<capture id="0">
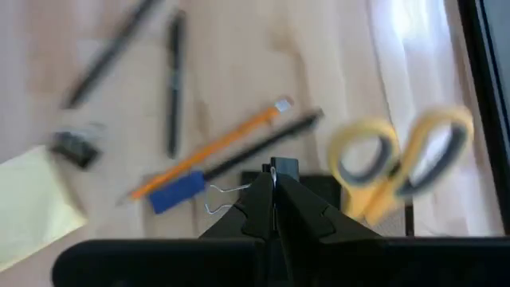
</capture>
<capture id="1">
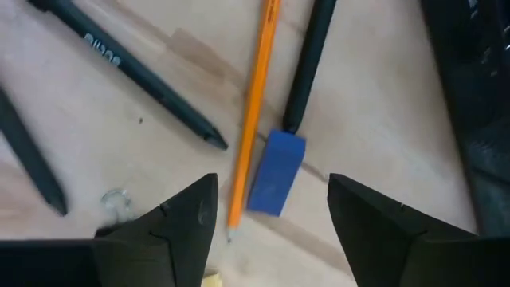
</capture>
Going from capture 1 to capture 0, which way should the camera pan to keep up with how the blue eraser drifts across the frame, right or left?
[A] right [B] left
B
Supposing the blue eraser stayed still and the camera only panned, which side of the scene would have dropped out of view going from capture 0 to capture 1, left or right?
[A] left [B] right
B
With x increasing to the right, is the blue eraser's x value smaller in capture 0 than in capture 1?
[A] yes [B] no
A
